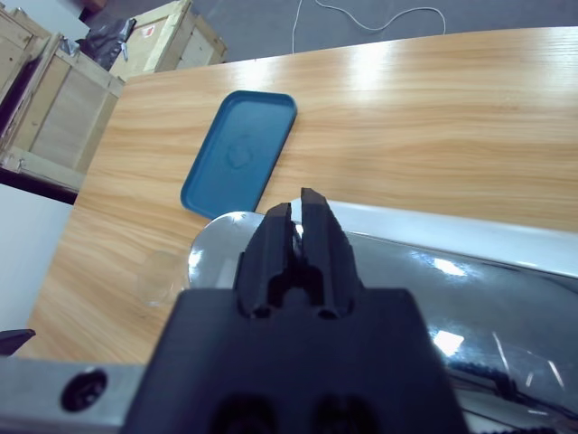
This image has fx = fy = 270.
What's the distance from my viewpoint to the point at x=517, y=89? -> Roughly 288 mm.
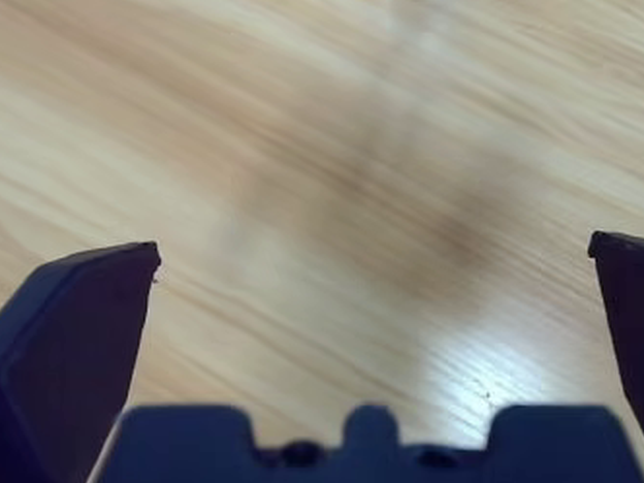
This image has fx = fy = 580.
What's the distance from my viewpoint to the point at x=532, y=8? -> Roughly 268 mm.
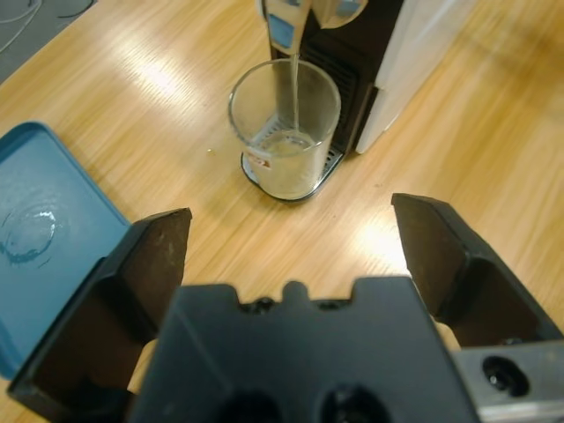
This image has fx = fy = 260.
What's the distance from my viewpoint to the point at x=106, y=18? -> Roughly 333 mm.
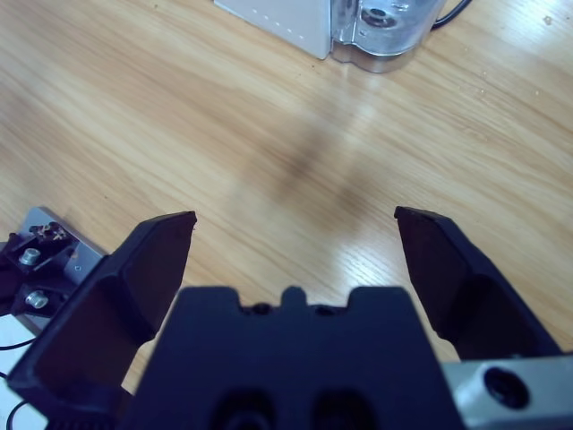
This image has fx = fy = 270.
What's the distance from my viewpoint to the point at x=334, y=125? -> Roughly 241 mm.
